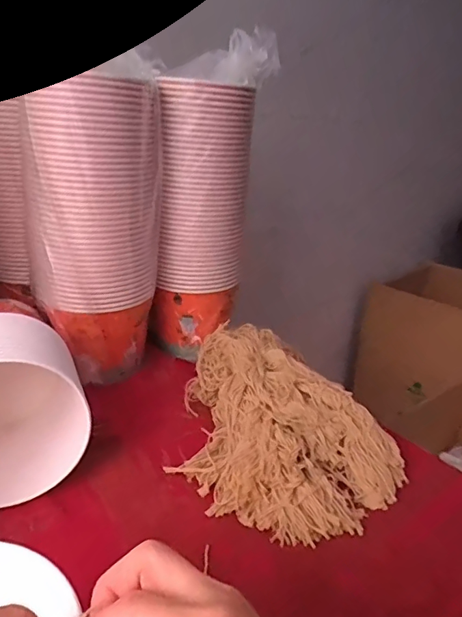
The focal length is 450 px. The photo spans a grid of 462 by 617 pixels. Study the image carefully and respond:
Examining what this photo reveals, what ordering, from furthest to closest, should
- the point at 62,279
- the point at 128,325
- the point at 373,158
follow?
the point at 373,158
the point at 128,325
the point at 62,279

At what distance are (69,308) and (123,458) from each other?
214 millimetres

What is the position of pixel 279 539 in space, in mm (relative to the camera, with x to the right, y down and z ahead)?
(50, 234, 456)

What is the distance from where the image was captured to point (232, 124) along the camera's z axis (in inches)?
24.94

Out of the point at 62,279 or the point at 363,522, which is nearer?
the point at 363,522

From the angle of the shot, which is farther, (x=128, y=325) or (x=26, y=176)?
(x=128, y=325)

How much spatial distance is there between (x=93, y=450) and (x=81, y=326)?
17.1 cm

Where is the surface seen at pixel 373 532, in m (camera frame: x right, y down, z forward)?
(0.149, 0.234, 0.469)

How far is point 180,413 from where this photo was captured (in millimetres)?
640

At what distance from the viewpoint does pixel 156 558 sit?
23.7cm

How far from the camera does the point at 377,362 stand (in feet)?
5.590

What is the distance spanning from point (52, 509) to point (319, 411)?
0.324 meters

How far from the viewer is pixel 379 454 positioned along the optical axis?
1.760ft

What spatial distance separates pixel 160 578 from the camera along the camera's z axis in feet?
0.759

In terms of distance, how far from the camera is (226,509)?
481 mm

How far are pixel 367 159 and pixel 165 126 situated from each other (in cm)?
105.8

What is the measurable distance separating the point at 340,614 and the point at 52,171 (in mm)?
566

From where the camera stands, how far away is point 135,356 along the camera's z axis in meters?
0.707

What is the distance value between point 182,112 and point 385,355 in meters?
1.305

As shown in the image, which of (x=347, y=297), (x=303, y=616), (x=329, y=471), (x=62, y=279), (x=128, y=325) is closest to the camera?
(x=303, y=616)

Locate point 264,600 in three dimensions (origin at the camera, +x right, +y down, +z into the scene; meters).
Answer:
(0.030, 0.262, 0.402)

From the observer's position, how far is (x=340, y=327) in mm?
1832

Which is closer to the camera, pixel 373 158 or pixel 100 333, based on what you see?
pixel 100 333
